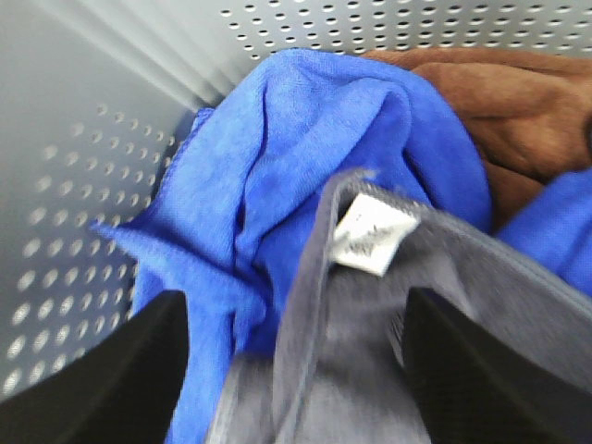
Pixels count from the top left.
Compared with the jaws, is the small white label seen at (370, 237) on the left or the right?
right

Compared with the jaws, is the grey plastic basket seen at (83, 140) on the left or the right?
left

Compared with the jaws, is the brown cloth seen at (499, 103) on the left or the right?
right

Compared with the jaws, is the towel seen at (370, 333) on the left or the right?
right

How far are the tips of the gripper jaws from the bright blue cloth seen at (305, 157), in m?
0.089m

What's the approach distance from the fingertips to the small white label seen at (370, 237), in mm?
52mm

